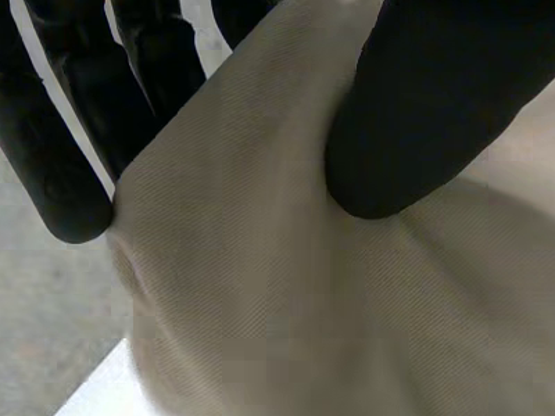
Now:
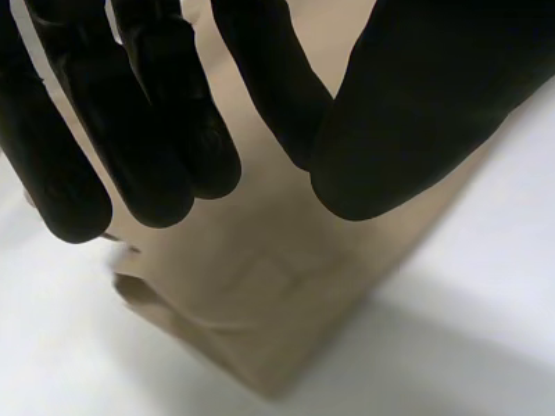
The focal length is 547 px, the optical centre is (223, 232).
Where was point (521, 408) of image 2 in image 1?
out of view
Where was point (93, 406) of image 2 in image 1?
out of view
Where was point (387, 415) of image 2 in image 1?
out of view
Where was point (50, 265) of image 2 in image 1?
out of view
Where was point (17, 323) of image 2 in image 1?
out of view
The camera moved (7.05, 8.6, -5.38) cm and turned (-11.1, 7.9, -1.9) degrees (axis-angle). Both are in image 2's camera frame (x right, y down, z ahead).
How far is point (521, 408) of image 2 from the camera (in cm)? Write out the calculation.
Same point in image 1: out of view, so can't triangulate
Estimated depth ≈ 17.9 cm
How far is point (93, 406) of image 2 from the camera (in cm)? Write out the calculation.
Same point in image 1: out of view, so can't triangulate
Estimated depth ≈ 28.0 cm
